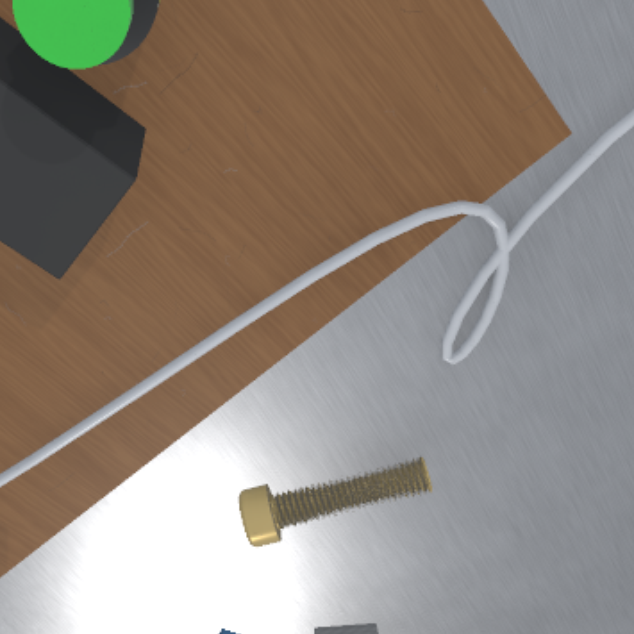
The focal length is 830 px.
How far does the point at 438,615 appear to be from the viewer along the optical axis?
1.664 ft

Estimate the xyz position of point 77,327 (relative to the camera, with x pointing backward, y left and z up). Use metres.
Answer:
(-0.385, 0.114, -0.005)

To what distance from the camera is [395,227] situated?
377 millimetres

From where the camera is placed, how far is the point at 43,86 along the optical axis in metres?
0.292

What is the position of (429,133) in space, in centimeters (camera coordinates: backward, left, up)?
(-36.5, -4.7, 7.8)

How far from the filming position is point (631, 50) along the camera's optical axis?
0.361 meters

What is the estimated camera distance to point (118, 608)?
473mm

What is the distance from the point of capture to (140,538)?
45.0cm

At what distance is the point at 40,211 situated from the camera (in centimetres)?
28.8

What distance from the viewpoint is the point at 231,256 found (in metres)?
0.379
